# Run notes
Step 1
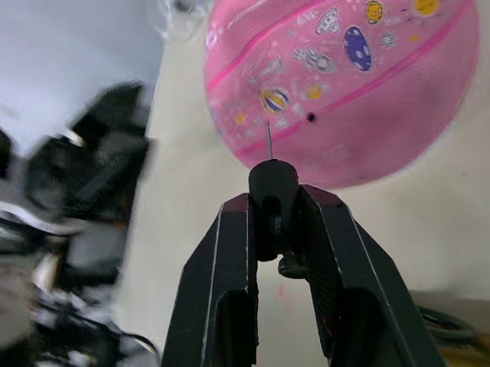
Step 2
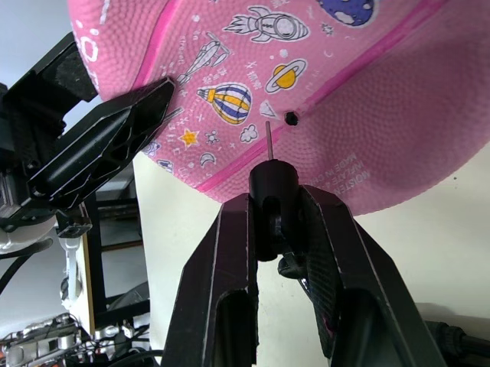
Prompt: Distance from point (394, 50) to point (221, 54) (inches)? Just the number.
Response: 2.5

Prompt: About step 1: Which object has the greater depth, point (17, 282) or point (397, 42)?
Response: point (17, 282)

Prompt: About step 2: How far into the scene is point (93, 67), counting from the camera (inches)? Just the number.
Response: 4.5

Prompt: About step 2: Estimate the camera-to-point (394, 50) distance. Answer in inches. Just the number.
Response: 4.2

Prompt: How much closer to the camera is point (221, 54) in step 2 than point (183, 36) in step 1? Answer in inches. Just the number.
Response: 20.8

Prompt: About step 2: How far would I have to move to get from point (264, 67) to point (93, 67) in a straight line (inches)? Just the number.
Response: 2.6

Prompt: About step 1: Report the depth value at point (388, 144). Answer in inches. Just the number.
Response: 6.7

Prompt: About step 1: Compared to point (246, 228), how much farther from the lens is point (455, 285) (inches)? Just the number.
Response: 4.4

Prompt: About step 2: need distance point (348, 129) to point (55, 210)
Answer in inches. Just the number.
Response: 5.2

